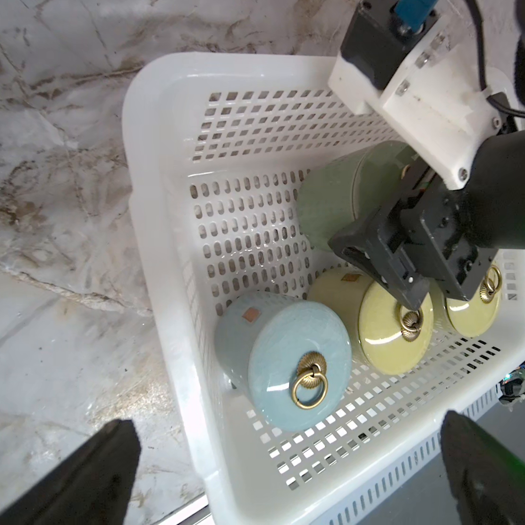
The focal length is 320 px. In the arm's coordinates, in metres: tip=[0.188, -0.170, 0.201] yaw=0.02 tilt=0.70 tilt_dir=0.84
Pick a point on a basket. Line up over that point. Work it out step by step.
Basket: at (156, 263)
Going straight down, the gripper lands at: (209, 355)
Gap right in the image ≈ -0.027 m
Gap up in the image ≈ 0.047 m
Image right, in the arm's axes = (cos(yaw), sin(yaw)) = (cos(0.02), sin(0.02)) = (1.000, 0.020)
Image up, in the arm's axes = (-sin(yaw), cos(yaw)) = (-0.020, 1.000)
Move = gap right * image right + gap up * image up = -0.027 * (1.000, 0.020) + 0.047 * (-0.020, 1.000) = (-0.028, 0.046) m
Target = tip + move = (0.188, -0.170) + (-0.028, 0.046) = (0.160, -0.124) m
Distance to move = sqrt((-0.028)^2 + 0.046^2) = 0.054 m
Lined up before moving (within 0.02 m)? 0.054 >= 0.02, so no
